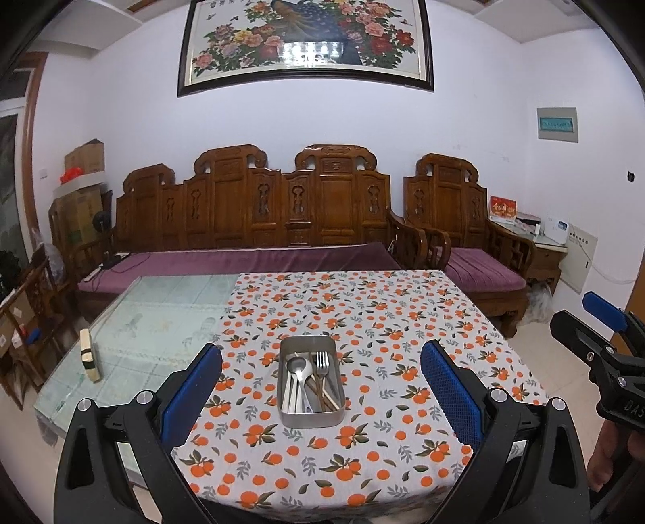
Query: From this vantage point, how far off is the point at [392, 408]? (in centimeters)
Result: 41.2
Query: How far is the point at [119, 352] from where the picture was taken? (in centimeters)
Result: 49.8
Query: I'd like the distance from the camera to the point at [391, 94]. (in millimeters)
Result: 1362
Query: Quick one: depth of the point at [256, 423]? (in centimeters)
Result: 38.0
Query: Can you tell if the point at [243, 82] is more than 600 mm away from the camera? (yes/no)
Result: Yes.
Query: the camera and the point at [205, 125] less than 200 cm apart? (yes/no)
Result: Yes.
